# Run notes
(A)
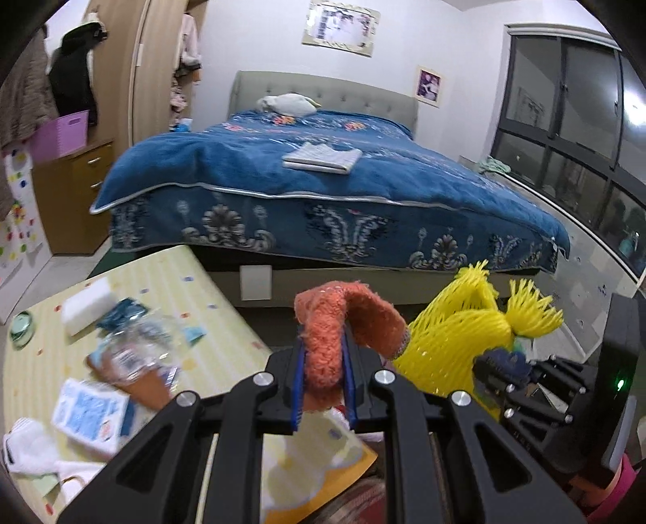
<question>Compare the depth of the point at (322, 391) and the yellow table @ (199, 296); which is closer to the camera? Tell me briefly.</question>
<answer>The point at (322, 391) is nearer.</answer>
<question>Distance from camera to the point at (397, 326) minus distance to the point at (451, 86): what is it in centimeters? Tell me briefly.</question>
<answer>About -187.6 centimeters.</answer>
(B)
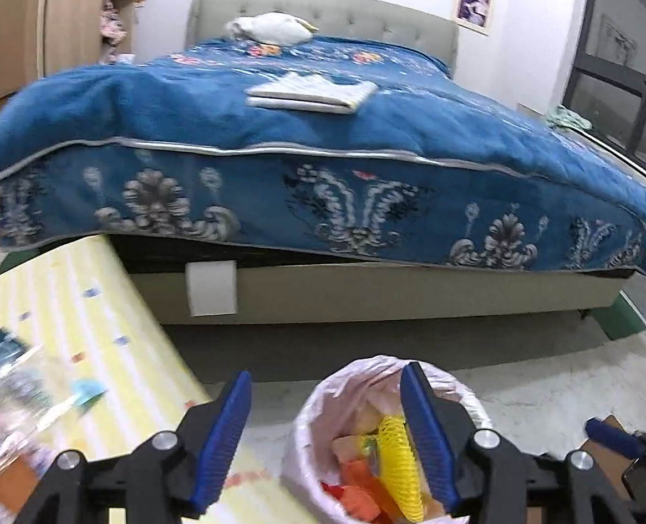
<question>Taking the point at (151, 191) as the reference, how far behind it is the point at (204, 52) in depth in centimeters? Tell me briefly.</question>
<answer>Something like 103.9 centimeters.</answer>
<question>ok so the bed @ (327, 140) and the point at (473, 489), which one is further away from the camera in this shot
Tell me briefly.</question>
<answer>I'd go with the bed @ (327, 140).</answer>
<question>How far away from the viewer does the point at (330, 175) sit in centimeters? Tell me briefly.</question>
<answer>About 46.5 centimeters.</answer>
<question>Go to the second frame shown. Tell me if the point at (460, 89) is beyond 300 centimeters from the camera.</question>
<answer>no</answer>
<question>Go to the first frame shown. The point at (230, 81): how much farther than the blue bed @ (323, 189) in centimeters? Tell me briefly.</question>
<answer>About 125.9 centimeters further away.</answer>
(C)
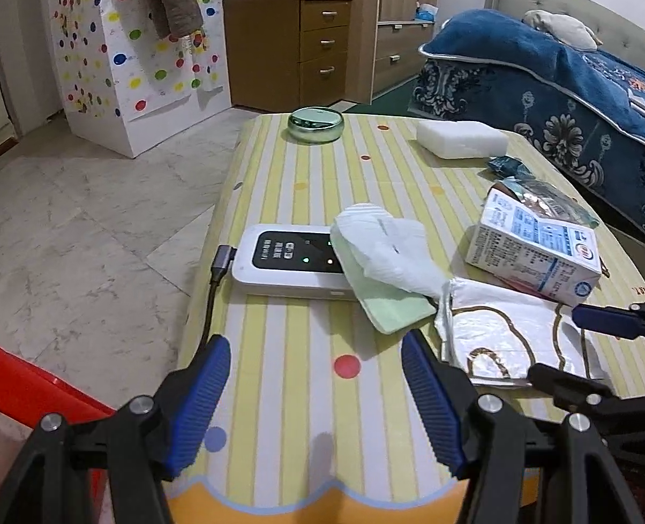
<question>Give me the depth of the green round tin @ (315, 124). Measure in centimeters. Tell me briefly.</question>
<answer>Estimated at 36.1 centimeters.</answer>
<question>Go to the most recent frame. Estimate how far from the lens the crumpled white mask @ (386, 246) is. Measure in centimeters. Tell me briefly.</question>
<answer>The camera is 19.5 centimeters from the crumpled white mask @ (386, 246).</answer>
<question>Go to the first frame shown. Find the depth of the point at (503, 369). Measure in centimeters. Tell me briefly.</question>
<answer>Estimated at 15.7 centimeters.</answer>
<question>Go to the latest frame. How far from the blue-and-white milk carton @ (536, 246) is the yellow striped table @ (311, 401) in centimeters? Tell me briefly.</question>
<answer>~18.1 centimeters</answer>
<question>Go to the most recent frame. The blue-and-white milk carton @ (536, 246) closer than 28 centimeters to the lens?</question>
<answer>yes</answer>
